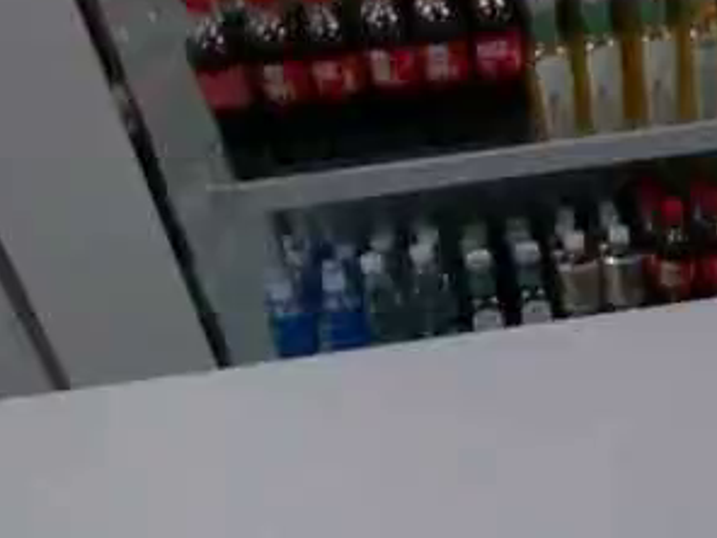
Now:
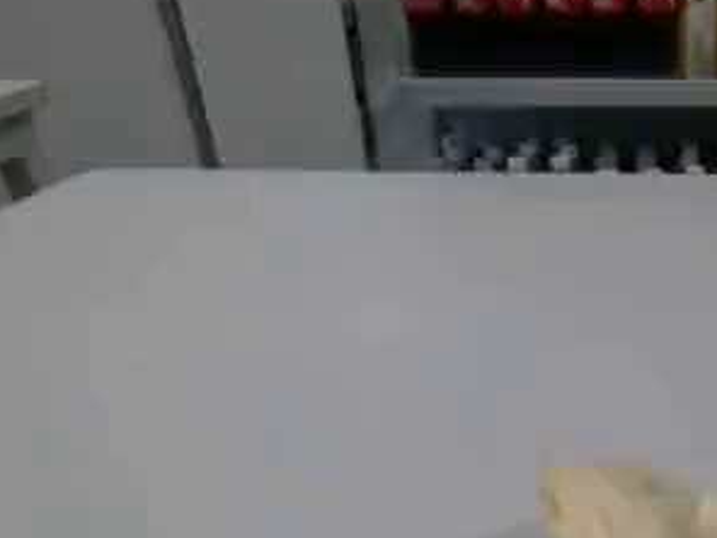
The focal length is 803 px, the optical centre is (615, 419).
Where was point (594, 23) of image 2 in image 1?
[433, 93]
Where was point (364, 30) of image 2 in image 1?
[159, 146]
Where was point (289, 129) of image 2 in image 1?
[109, 245]
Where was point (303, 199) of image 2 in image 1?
[33, 453]
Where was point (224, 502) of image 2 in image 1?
out of view
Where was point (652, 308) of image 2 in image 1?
out of view
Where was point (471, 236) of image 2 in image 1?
[282, 493]
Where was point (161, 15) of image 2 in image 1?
out of view
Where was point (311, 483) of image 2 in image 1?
out of view
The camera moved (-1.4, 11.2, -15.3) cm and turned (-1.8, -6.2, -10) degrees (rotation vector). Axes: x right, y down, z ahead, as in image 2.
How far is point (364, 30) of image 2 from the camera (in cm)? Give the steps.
In image 1: (159, 146)
Lens distortion: small
With the camera's turn undone = (159, 146) rotated by (1.8, 6.2, 10) degrees = (316, 67)
Disparity in x = 316 - 364 = -48 px
Pixels from centre = 316 - 615 = -299 px
Depth = (focal length × move right - pixels from centre × move ahead) / disparity = (803 × (-1.4) - (-299) × (-15.3)) / (-48) = (-1124.2 - 4574.7) / (-48) = -5698.9 / (-48) = 118.7 cm
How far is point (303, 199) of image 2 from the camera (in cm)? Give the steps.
In image 1: (33, 453)
Lens distortion: small
With the camera's turn undone = (33, 453) rotated by (1.8, 6.2, 10) degrees = (160, 339)
Disparity in x = 160 - 303 = -143 px
Pixels from centre = 160 - 615 = -455 px
Depth = (focal length × move right - pixels from centre × move ahead) / disparity = (803 × (-1.4) - (-455) × (-15.3)) / (-143) = (-1124.2 - 6961.5) / (-143) = -8085.7 / (-143) = 56.5 cm
